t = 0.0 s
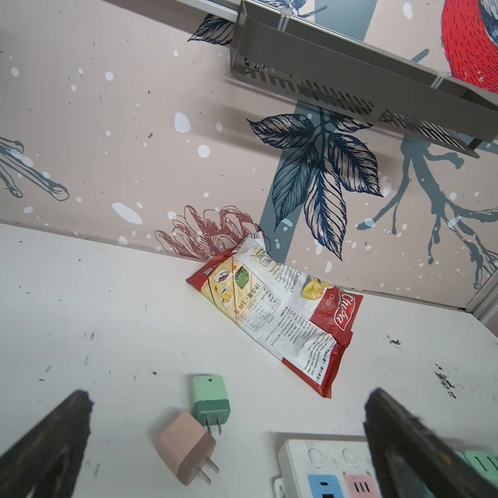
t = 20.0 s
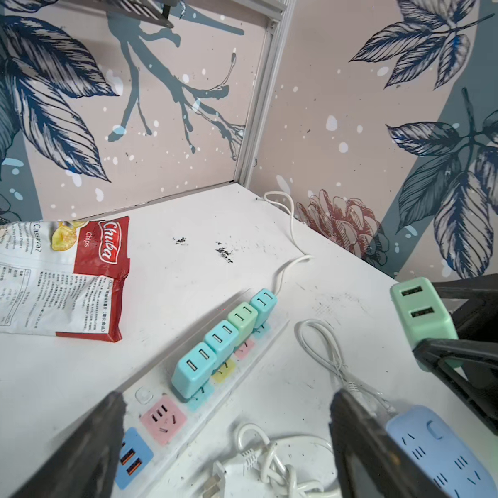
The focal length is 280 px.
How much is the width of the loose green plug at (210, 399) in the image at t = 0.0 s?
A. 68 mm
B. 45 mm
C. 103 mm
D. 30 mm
B.
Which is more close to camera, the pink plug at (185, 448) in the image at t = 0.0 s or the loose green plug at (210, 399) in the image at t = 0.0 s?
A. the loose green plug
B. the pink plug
B.
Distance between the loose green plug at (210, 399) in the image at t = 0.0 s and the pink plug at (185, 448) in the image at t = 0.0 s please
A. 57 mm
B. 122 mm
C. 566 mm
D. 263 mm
A.
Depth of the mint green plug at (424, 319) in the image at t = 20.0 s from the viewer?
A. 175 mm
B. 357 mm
A.
